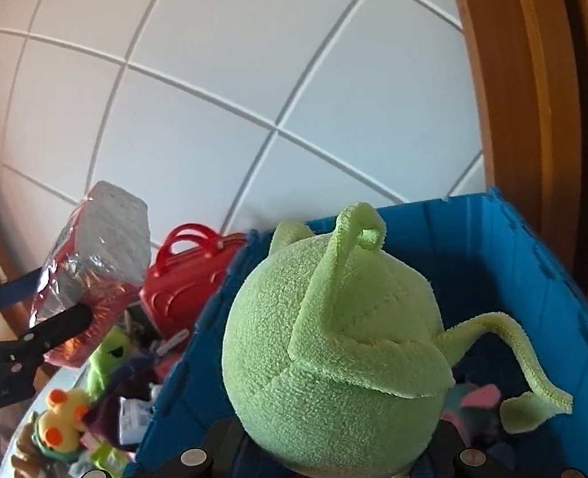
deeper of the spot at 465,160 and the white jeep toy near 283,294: can't see any white jeep toy
